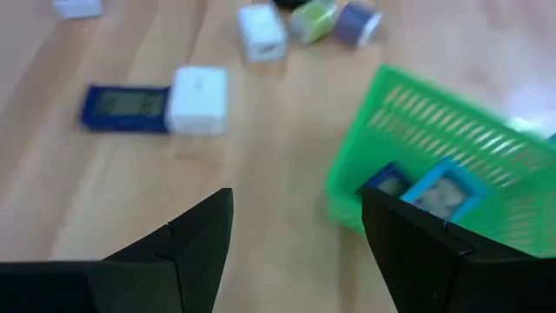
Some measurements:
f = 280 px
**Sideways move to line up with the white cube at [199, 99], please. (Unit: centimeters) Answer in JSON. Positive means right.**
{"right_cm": -6.6}

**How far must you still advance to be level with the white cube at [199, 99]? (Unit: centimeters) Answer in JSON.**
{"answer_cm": 10.8}

